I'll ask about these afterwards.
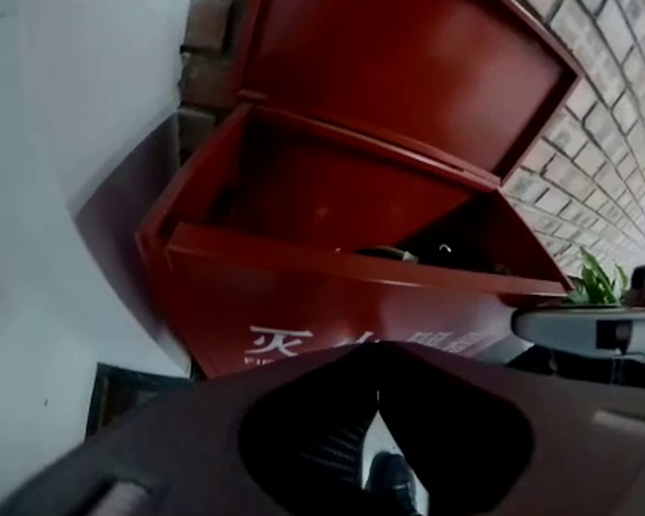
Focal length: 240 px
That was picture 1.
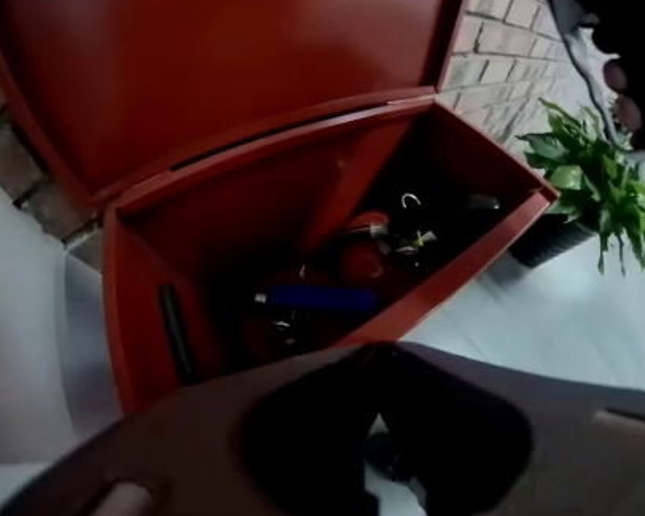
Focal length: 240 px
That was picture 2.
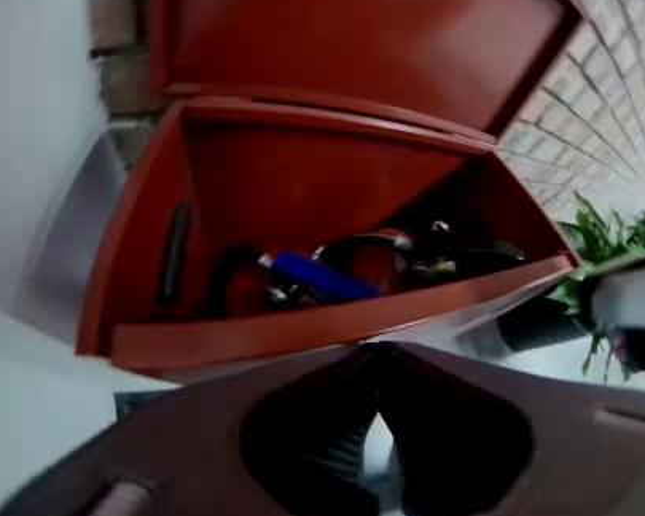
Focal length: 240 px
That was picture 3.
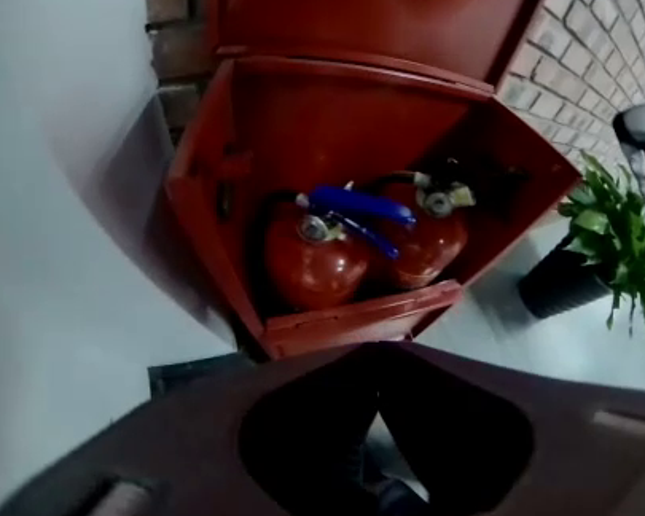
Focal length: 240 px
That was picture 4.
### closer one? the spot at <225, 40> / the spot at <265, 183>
The spot at <225, 40>, by the look of it.

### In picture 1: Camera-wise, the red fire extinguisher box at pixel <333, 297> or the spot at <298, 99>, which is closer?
the red fire extinguisher box at pixel <333, 297>

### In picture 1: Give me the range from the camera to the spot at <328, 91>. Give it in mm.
The camera is 208 millimeters from the spot at <328, 91>.

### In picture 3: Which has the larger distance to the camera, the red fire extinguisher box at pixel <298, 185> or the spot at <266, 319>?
The more distant is the red fire extinguisher box at pixel <298, 185>.

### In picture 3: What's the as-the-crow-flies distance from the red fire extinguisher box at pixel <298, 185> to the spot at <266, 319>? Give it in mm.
Straight line: 189 millimeters.

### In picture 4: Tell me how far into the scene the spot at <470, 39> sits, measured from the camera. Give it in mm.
It's 180 millimeters away.

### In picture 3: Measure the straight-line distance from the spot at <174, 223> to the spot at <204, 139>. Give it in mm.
The distance is about 75 millimeters.

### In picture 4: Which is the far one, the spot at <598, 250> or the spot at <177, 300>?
The spot at <598, 250> lies farther out.

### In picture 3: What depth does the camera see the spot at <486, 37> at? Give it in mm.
The depth is 129 millimeters.

